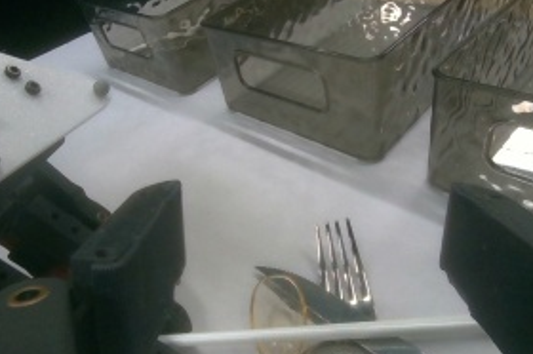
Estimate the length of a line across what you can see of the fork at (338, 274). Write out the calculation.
True size: about 2.3 cm
Opposite edges: (321, 280), (363, 267)
Apparent size = sqrt((363 - 321)^2 + (280 - 267)^2) = 44 px
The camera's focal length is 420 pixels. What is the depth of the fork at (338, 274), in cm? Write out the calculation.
Distance = focal length * true size / apparent size = 420 * 2.3 / 44 = 22.0 cm
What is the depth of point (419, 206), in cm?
24.2
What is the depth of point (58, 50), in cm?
53.3
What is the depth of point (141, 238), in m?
0.075
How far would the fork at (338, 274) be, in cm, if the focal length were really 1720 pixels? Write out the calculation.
Distance = focal length * true size / apparent size = 1720 * 2.3 / 44 = 89.9 cm
